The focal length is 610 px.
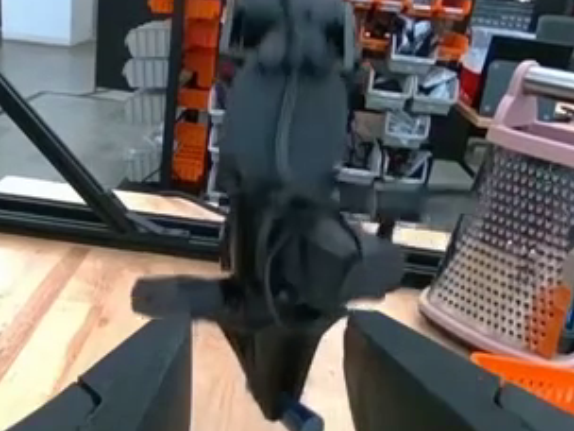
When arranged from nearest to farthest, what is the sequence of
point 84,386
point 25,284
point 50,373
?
point 84,386, point 50,373, point 25,284

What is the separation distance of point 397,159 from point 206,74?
2.993 ft

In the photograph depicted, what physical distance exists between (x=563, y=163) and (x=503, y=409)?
0.506 metres

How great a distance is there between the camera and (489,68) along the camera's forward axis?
222.8cm

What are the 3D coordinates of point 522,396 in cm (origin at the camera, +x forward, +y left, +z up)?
(7.5, -2.7, -2.1)

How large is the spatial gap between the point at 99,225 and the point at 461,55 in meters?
1.856

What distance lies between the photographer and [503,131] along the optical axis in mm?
563

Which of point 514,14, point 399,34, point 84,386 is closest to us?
point 84,386

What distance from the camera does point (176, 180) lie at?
9.321 ft

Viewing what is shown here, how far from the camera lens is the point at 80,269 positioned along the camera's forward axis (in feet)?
2.087

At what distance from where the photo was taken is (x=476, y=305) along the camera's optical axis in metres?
0.601

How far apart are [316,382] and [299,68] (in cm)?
30.4

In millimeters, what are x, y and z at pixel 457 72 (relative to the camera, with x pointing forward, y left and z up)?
(2286, -598, 508)

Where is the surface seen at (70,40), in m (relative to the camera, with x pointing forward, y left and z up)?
(5.045, 1.847, 1.492)

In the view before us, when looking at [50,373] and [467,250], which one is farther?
[467,250]

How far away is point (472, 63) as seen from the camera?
233.6 centimetres

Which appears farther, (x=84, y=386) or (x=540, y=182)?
(x=540, y=182)

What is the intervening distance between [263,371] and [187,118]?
250.0 cm

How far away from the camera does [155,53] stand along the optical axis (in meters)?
2.750

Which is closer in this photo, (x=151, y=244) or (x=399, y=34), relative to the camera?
(x=151, y=244)

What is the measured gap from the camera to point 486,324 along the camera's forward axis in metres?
0.596

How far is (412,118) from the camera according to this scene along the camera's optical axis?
2280 mm

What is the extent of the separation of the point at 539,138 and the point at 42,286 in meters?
0.476
